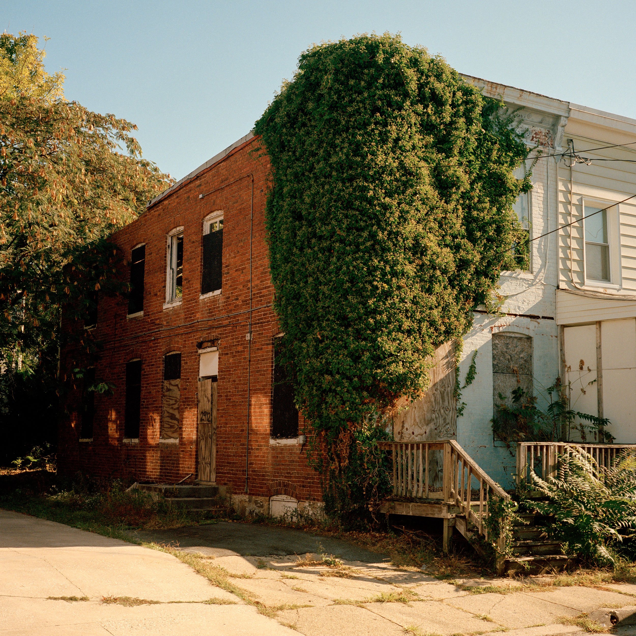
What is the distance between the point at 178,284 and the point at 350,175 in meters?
7.68

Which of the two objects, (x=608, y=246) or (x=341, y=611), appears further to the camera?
(x=608, y=246)

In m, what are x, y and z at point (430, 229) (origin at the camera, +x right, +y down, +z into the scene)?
(1.88, -1.49, 11.47)

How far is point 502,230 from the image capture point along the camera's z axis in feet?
41.2

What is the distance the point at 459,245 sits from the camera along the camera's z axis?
39.1ft

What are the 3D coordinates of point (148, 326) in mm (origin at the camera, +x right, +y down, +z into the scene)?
(-4443, 217, 17938)

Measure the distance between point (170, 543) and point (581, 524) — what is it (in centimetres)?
583

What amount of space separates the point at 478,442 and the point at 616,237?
5.73 meters

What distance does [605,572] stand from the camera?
8648 mm

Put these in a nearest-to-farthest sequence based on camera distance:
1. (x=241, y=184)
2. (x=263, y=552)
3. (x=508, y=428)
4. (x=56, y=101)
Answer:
(x=263, y=552) → (x=508, y=428) → (x=241, y=184) → (x=56, y=101)

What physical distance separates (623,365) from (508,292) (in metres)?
2.42

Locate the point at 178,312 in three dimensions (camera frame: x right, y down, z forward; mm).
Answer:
(-3428, -147, 16797)

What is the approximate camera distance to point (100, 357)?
19.9 m

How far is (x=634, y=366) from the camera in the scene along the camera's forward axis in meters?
12.2

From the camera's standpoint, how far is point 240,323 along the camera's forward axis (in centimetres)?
1439

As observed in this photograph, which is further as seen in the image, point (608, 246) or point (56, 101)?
point (56, 101)

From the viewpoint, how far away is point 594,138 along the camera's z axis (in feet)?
47.2

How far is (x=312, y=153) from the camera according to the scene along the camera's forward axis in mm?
12062

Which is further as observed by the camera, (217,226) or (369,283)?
(217,226)

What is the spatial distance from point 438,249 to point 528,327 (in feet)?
9.83

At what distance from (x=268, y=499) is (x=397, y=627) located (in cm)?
701

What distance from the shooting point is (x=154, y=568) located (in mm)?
7938

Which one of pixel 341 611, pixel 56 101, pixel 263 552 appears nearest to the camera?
pixel 341 611
